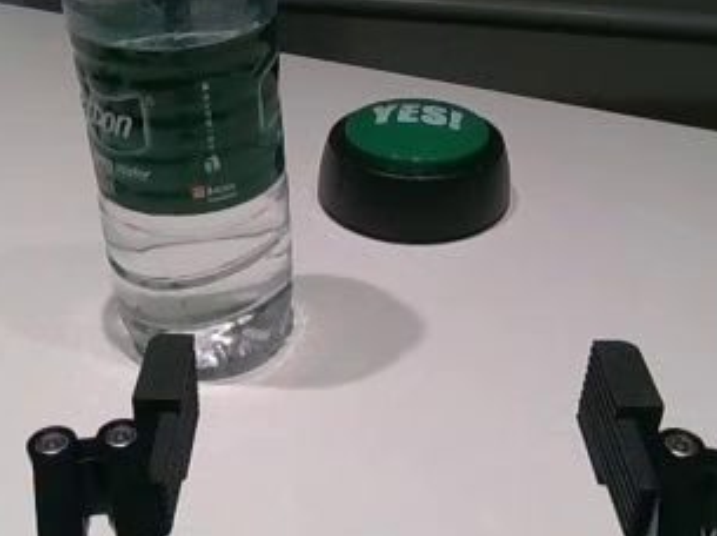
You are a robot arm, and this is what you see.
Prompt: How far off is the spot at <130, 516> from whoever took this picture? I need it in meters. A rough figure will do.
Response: Around 0.14 m

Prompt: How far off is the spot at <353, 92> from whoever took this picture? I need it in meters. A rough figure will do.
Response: Around 0.54 m

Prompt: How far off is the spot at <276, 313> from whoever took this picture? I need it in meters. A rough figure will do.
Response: Around 0.33 m

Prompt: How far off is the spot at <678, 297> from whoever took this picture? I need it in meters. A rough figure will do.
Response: Around 0.37 m

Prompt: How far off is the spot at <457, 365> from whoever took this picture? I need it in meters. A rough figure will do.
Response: Around 0.33 m

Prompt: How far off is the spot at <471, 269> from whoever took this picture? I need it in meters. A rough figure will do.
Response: Around 0.38 m

